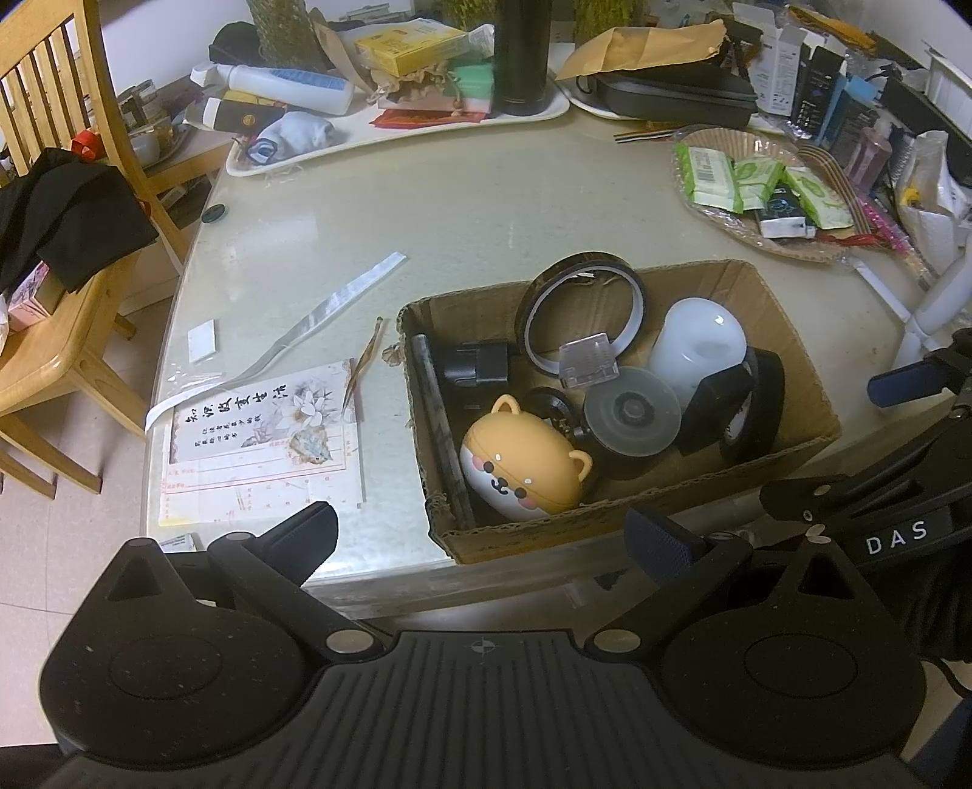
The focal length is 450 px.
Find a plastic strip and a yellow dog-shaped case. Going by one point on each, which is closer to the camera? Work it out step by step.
Plastic strip: at (328, 316), depth ≈ 33.2 cm
Yellow dog-shaped case: at (522, 467), depth ≈ 22.2 cm
Compare the depths: 22.2 < 33.2
Closer to the camera: yellow dog-shaped case
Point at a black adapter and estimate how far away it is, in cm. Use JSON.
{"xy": [477, 367], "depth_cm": 25.6}
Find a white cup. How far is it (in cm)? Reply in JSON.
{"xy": [698, 346], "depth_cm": 24.1}
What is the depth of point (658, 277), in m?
0.263
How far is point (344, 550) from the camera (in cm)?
25.5
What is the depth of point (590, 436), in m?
0.242
